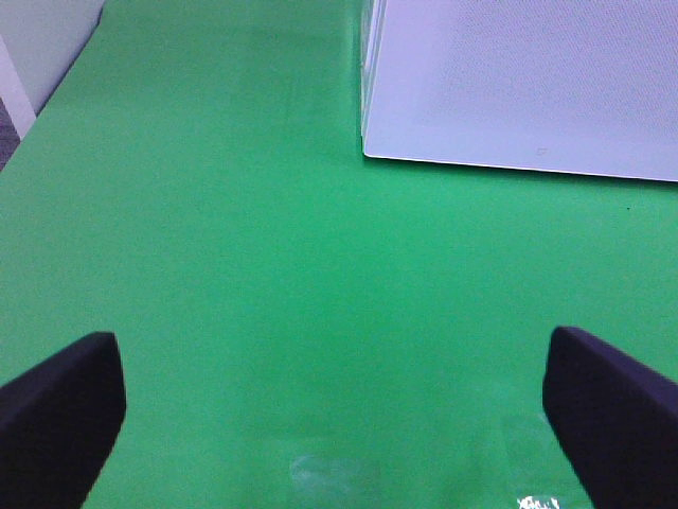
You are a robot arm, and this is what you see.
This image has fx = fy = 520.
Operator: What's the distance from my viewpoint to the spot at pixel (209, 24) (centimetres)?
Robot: 72.3
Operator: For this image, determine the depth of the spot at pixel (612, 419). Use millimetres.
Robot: 97
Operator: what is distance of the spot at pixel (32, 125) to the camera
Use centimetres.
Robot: 56.1
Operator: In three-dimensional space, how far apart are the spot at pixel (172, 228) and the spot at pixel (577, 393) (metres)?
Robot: 0.420
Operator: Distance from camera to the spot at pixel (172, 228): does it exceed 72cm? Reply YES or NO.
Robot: NO
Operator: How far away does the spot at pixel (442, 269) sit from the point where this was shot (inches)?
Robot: 18.3
